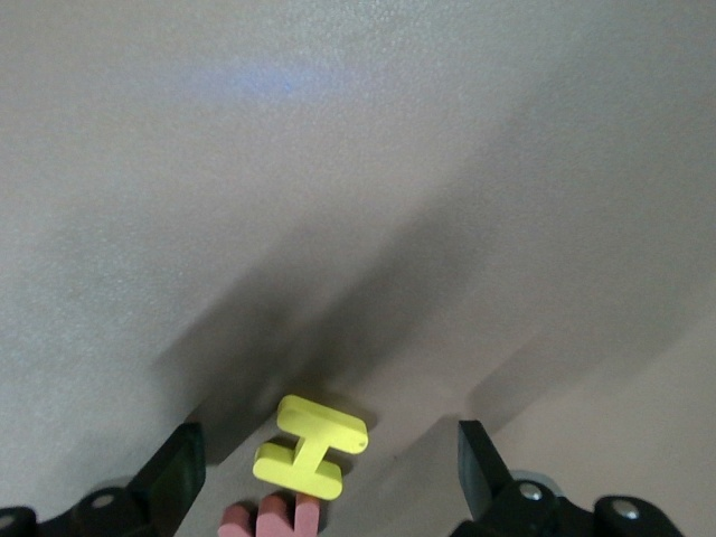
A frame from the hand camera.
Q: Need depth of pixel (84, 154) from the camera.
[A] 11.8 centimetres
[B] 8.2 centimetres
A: A
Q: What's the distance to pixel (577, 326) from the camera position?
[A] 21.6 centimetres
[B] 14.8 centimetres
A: B
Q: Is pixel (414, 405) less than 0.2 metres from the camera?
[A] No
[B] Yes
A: B
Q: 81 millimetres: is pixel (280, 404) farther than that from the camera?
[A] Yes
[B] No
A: A
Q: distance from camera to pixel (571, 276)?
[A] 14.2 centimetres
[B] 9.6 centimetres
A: A
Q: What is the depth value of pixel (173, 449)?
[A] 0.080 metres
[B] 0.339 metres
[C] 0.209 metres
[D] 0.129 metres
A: D
